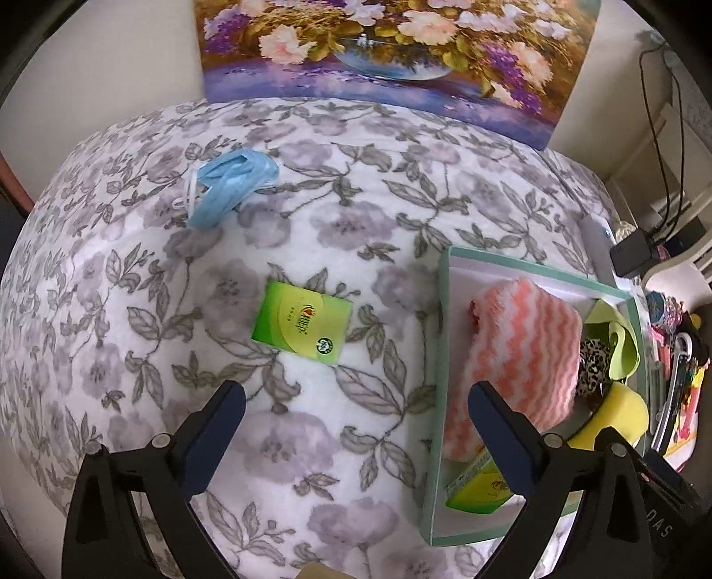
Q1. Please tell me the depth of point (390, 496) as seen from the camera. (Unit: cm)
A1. 17 centimeters

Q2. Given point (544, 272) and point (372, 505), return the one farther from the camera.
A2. point (544, 272)

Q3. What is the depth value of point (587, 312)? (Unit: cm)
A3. 23 centimeters

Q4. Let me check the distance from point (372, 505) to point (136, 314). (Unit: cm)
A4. 26 centimeters

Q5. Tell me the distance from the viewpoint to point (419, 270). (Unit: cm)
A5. 23 centimeters

